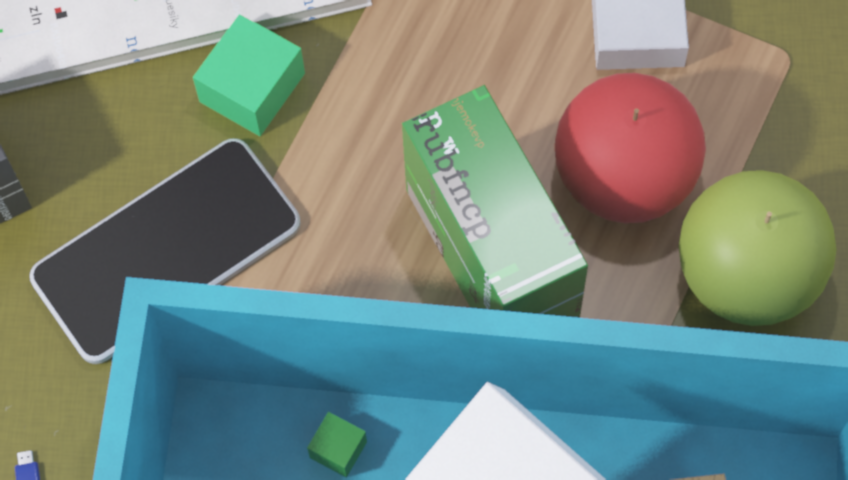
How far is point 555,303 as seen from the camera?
1.076m

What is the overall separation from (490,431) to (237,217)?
0.249 meters

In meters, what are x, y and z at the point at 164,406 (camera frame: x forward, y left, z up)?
(1.083, 0.136, -0.087)

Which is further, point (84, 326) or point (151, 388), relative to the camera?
point (84, 326)

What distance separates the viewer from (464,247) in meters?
1.067

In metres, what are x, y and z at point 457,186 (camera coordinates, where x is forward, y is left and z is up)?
(1.062, -0.017, 0.027)

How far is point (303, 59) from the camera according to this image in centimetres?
119.5

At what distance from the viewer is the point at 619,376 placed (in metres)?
1.042

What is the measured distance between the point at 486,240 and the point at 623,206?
0.304ft

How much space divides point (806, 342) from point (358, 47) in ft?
1.106

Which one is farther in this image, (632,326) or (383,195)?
(383,195)

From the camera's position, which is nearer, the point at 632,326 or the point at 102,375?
the point at 632,326

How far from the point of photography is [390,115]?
3.866 ft

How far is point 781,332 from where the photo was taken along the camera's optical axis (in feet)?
3.703

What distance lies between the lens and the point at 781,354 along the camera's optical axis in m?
0.996

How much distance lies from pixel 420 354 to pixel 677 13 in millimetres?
268

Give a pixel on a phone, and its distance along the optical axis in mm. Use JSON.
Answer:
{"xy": [166, 242], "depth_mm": 1143}

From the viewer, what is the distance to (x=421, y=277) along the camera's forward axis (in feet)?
3.747
